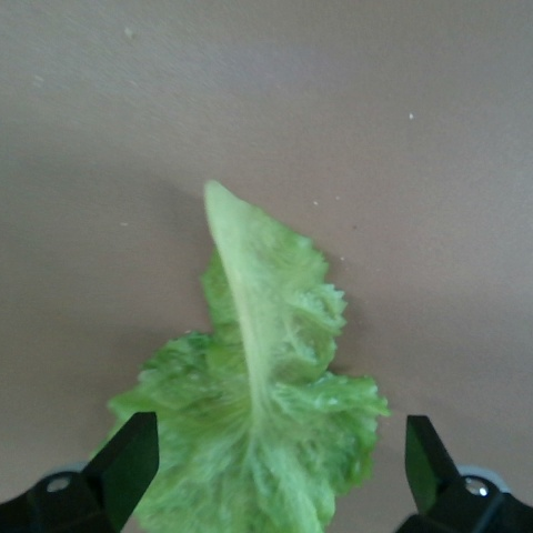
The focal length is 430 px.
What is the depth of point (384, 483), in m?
0.20
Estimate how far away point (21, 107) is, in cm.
16.9
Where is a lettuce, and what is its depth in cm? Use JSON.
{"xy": [268, 433], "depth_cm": 17.0}
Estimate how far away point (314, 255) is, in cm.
15.7
